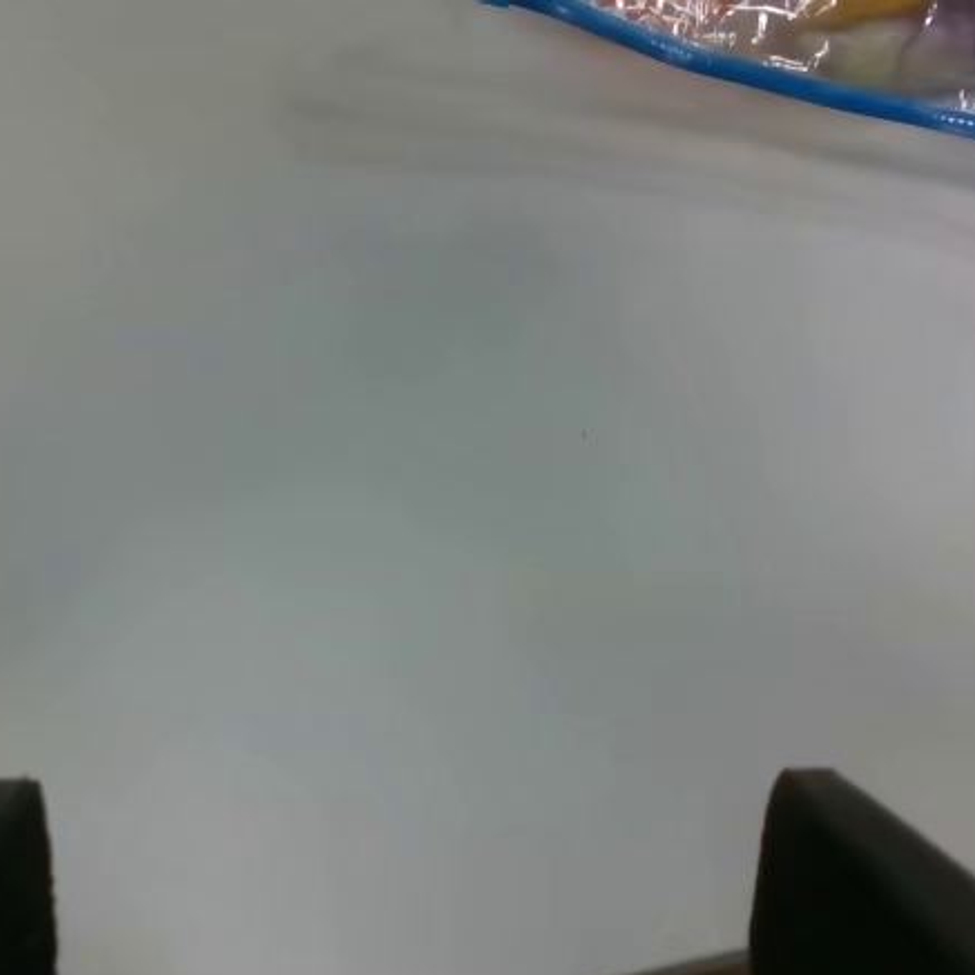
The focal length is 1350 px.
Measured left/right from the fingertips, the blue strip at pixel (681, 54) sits 11.0 cm right.
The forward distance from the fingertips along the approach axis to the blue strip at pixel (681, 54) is 42.7 cm.
